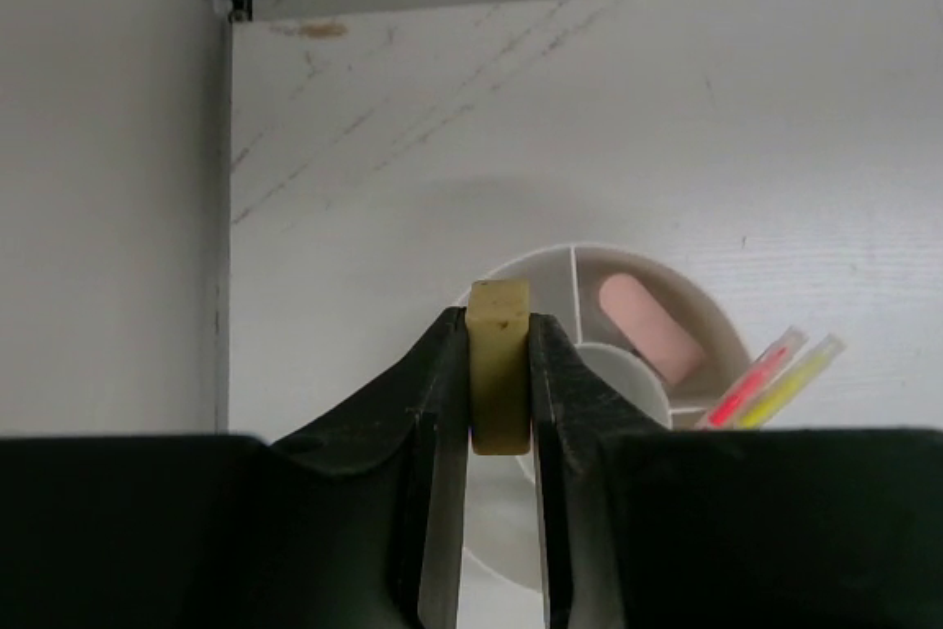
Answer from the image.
Suppose the camera faces due south. Is the small beige eraser near column 500, row 307 on the west or east side of the pink highlighter near column 645, row 323? East
Which way, right or left in the camera view, would the small beige eraser near column 500, row 307 need to slide to close the horizontal gap with the pink highlighter near column 645, row 323? Right
